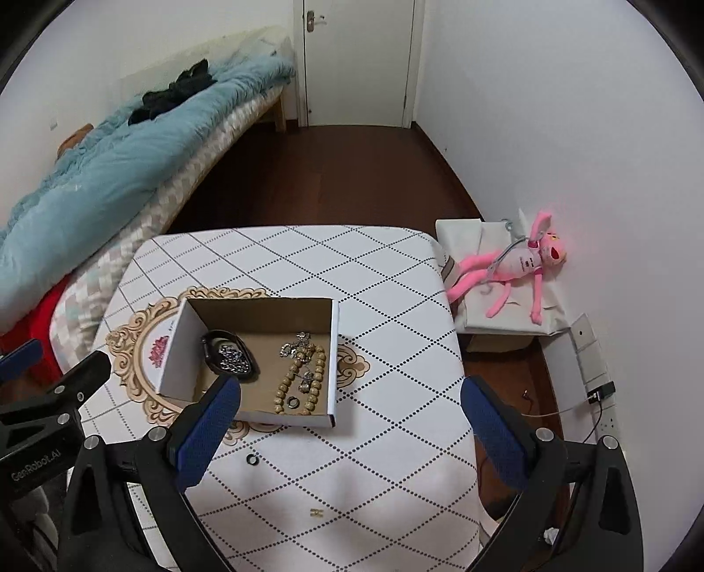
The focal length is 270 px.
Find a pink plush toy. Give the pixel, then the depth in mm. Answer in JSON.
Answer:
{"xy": [519, 268], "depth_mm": 645}

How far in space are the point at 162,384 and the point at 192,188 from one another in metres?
0.644

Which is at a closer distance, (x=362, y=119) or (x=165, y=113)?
(x=165, y=113)

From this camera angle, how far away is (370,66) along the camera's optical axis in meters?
1.435

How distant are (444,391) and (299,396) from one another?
6.31 inches

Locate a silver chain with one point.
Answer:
(229, 355)

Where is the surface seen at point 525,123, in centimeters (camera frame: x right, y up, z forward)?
(58.4, 58.3, 62.1)

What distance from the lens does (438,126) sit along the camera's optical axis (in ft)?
4.567

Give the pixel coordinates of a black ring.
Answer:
[253, 459]

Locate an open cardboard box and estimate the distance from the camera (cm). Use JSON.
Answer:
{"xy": [334, 352], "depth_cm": 23.4}

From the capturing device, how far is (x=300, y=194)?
4.040 ft

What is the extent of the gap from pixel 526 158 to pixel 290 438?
0.978m

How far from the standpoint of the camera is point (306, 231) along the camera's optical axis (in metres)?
0.429

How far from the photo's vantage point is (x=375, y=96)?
164.8cm

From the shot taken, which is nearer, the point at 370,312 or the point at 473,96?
the point at 370,312

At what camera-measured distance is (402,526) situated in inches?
7.67

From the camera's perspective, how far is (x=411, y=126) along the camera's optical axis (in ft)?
6.091

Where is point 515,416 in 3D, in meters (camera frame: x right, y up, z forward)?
(0.055, -0.039, 0.071)

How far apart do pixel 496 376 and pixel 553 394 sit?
201mm

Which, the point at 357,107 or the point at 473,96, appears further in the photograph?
the point at 357,107

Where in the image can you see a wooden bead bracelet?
[304,378]

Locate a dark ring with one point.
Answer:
(292, 401)

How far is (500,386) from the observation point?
69.7 cm
